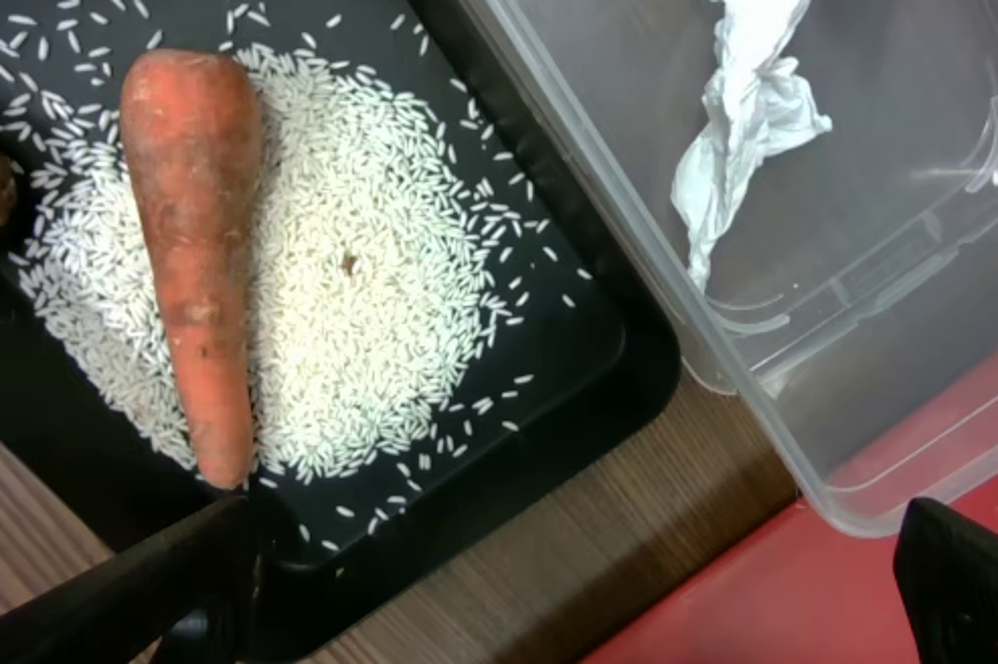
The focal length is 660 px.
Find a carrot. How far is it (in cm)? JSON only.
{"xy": [189, 104], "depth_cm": 18.4}
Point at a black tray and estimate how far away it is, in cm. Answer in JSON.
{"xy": [598, 351], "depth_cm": 25.6}
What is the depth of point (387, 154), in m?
0.23
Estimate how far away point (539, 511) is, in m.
0.27
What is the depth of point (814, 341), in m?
0.27
